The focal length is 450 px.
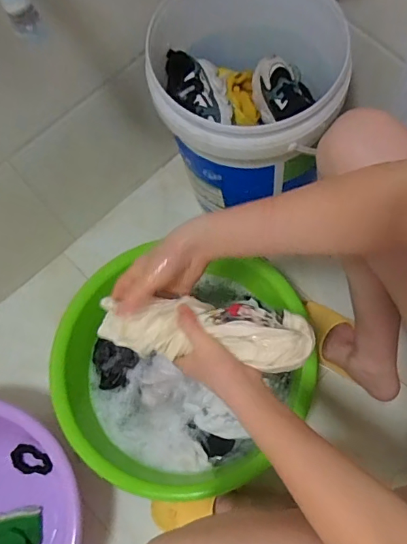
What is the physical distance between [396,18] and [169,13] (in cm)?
36.6

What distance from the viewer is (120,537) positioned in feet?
2.56

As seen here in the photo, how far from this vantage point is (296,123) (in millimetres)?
660

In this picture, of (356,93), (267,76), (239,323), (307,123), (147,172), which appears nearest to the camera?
(239,323)

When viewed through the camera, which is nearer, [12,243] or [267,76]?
[267,76]

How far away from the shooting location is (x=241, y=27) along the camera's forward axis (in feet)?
2.58

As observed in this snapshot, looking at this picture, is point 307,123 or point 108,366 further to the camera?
point 108,366

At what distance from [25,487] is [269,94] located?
32.58 inches

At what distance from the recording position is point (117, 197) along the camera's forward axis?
39.63 inches

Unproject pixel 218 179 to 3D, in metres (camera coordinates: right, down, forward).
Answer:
(0.033, -0.146, 0.791)

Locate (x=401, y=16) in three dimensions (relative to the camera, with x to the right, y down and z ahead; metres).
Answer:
(0.329, -0.406, 0.770)

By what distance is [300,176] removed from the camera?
31.26 inches

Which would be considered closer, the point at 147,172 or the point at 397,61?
the point at 397,61

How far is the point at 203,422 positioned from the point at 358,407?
0.995 ft

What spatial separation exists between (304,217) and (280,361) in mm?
156

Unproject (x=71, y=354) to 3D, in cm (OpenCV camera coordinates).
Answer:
(-23.4, 15.9, 83.6)

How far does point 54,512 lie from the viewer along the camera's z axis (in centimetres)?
80.8

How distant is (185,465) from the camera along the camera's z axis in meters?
0.74

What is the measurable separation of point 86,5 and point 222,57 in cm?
22.2

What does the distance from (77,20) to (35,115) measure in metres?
0.15

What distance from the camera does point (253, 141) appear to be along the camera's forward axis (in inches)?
26.35

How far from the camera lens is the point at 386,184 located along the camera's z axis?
396 mm

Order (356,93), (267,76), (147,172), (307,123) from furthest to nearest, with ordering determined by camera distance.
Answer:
(147,172) > (356,93) > (267,76) > (307,123)
